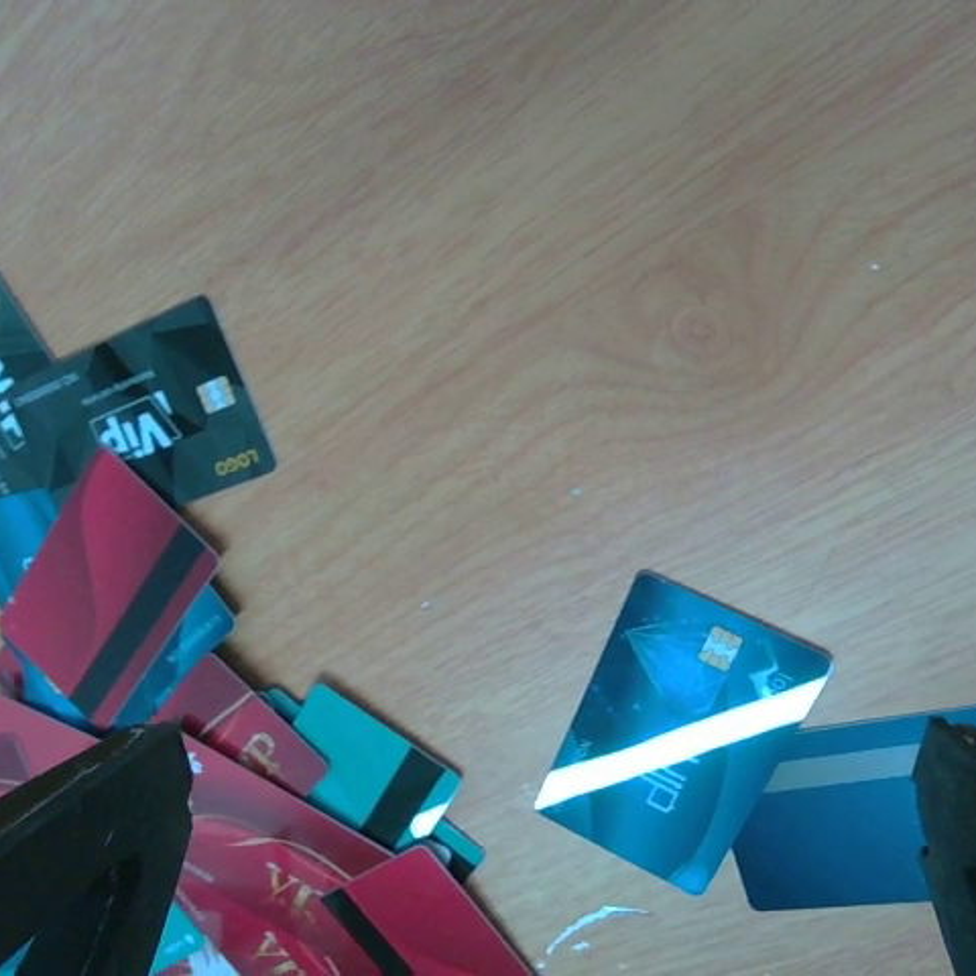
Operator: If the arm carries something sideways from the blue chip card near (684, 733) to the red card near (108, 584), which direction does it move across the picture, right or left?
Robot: left
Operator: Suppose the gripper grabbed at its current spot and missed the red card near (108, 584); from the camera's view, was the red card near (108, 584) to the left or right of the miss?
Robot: left
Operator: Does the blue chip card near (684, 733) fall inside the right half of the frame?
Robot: yes
